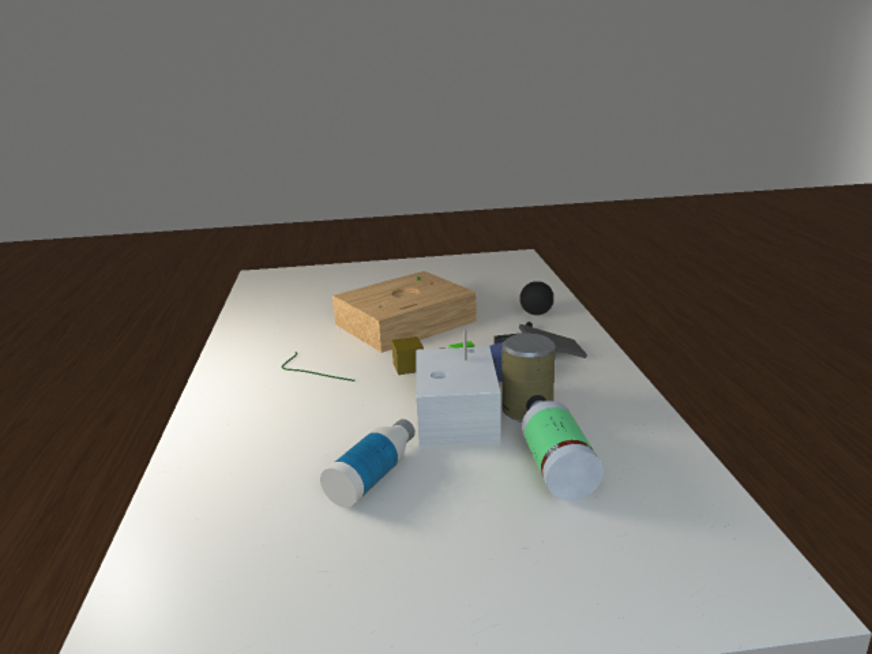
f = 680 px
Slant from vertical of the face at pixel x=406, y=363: 0°
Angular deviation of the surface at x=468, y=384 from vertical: 90°
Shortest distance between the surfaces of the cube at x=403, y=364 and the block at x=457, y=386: 3 inches
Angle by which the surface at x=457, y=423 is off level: 90°
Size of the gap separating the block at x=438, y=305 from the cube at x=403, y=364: 2 inches
